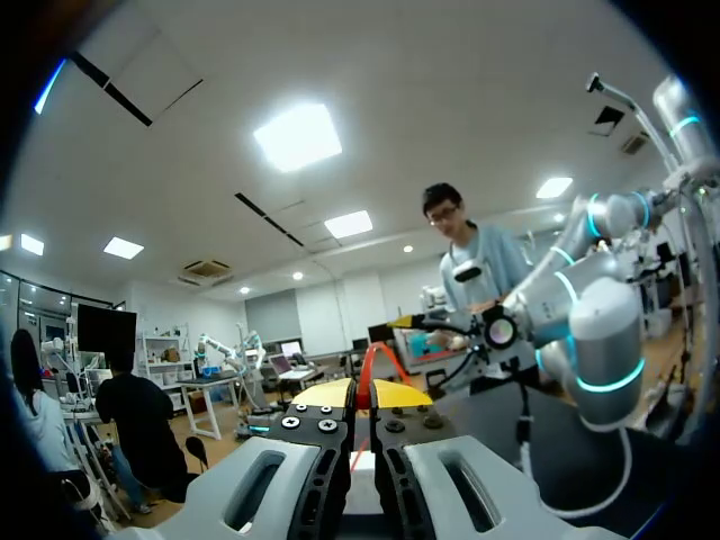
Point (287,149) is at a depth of one hundred sixty-seven centimetres.
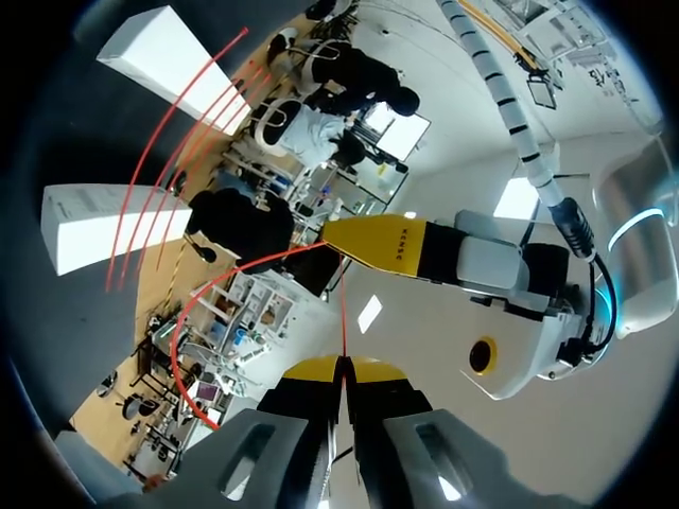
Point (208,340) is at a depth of three hundred twenty centimetres.
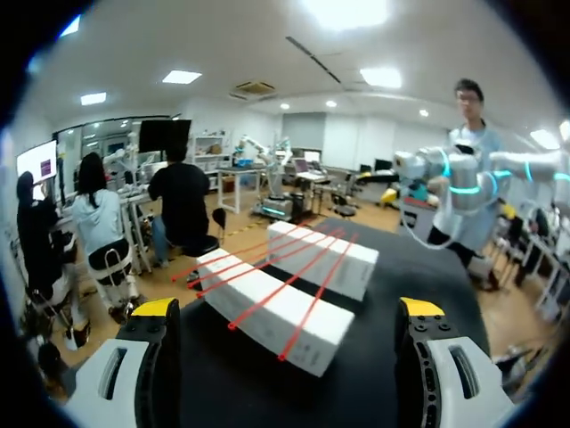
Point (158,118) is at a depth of three hundred ninety-nine centimetres.
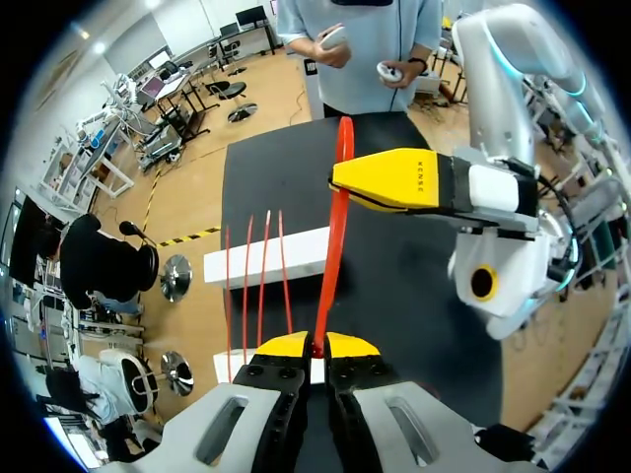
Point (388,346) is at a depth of forty-one centimetres.
